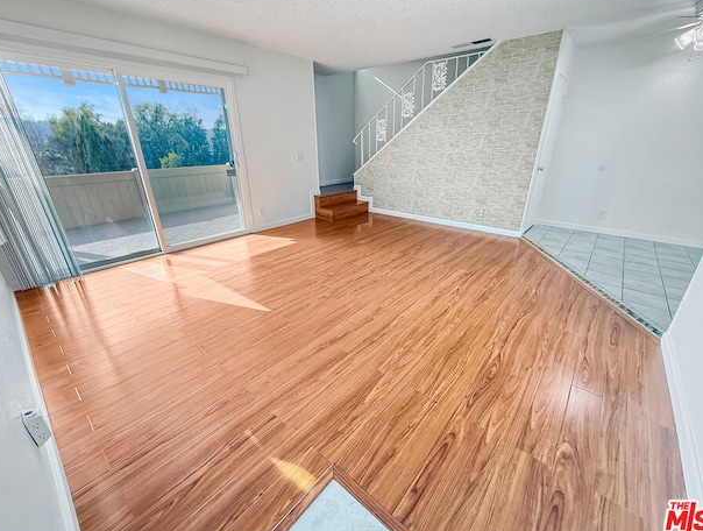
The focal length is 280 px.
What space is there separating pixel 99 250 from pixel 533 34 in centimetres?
594

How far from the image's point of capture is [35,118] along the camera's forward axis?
2.70 metres

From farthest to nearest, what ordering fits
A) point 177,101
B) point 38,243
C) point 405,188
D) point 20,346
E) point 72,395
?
point 405,188
point 177,101
point 38,243
point 72,395
point 20,346

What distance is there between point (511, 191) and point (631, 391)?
315cm

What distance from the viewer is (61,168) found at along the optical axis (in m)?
2.95

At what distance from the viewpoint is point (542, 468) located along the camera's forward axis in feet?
4.05

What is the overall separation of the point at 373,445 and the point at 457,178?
4.24 m

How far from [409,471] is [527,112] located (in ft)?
14.3

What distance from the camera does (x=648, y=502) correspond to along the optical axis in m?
1.12

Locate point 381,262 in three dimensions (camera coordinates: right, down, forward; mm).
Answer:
(363, -36, 3407)

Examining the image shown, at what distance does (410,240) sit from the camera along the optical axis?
13.6ft

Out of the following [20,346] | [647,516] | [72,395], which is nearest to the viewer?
[647,516]

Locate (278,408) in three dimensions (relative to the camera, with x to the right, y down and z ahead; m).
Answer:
(-0.39, 0.78, 1.56)

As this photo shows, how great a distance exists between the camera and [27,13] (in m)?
2.42

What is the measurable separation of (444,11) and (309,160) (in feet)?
9.51

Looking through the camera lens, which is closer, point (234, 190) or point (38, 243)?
point (38, 243)

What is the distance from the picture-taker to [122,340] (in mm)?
2105

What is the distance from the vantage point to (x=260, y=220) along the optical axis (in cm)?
459

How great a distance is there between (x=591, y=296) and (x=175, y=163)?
4.90 m

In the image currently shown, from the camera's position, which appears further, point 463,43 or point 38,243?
point 463,43

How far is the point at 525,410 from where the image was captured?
59.6 inches

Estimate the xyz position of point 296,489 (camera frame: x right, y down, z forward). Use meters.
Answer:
(-0.23, 0.93, 1.18)

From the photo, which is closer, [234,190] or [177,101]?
[177,101]
